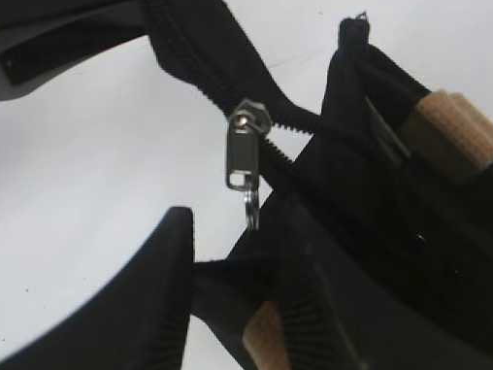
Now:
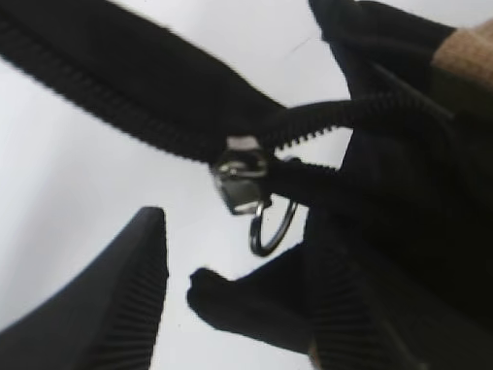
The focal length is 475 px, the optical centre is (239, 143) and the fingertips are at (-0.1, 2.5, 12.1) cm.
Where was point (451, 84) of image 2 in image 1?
[422, 128]
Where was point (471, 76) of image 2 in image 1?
[440, 125]
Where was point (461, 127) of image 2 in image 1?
[413, 167]
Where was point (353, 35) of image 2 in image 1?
[365, 63]
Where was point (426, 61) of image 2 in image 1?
[412, 103]
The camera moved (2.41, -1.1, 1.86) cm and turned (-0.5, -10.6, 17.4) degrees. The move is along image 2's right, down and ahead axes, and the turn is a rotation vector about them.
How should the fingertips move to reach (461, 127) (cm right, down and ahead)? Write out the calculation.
Match in image 1: (413, 167)
Lens distortion: small
With the camera's turn undone = (413, 167) rotated by (0.5, 10.6, -17.4) degrees = (518, 93)
Disparity in x = 518 - 461 = 57 px
Pixels from centre = 518 - 239 = 279 px
Depth = (focal length · move right - pixels from centre · move ahead) / disparity = (475 · 2.41 - 279 · 1.86) / 57 = (1144.75 - 518.94) / 57 = 625.81 / 57 = 11.0 cm
Right of the camera = (x - centre x) · depth / focal length = (461 - 239) · 11.0 / 475 = 5.1 cm
Down from the camera = (y - centre y) · depth / focal length = (127 - 143) · 11.0 / 475 = -0.4 cm
Offset = (right, down, depth) - fingertips = (5.1, -0.4, 11.0) - (-0.1, 2.5, 12.1) = (5.2, -2.9, -1.1) cm
Between the fingers? no
